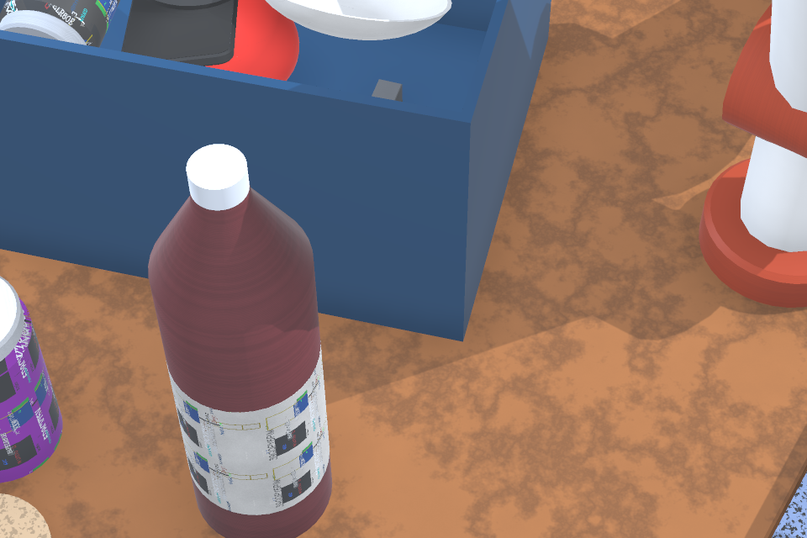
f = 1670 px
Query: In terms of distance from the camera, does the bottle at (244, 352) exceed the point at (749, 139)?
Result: No
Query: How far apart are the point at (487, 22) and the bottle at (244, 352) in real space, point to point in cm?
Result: About 51.4cm
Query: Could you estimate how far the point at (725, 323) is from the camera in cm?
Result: About 114.7cm
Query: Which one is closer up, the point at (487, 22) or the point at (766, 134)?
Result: The point at (766, 134)
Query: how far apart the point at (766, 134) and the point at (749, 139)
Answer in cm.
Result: About 19.3cm
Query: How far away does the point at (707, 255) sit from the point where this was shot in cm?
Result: About 116.8cm
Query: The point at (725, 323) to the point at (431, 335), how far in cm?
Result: About 20.2cm
